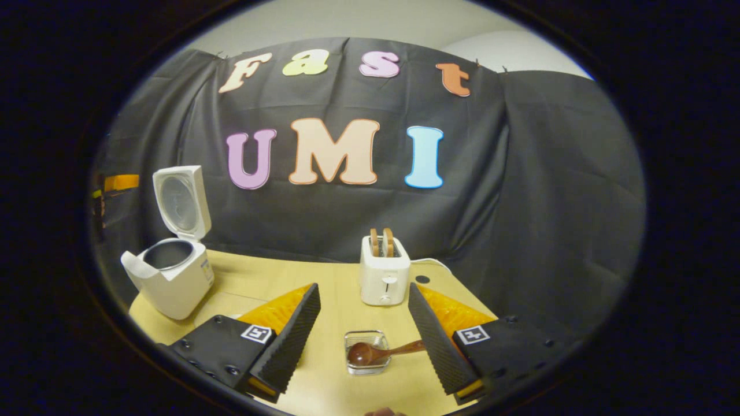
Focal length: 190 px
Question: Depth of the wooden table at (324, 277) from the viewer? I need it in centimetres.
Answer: Estimated at 58.4 cm.

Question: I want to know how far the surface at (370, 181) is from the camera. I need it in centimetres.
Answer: That's 73.5 cm.

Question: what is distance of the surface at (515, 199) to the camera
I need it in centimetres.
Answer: 66.7 cm, roughly.

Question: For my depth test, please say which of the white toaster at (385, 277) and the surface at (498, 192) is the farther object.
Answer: The surface at (498, 192), I'd say.

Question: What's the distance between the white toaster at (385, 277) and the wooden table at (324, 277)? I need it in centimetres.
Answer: Straight line: 26.3 cm.

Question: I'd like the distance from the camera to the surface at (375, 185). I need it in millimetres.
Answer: 739 mm.

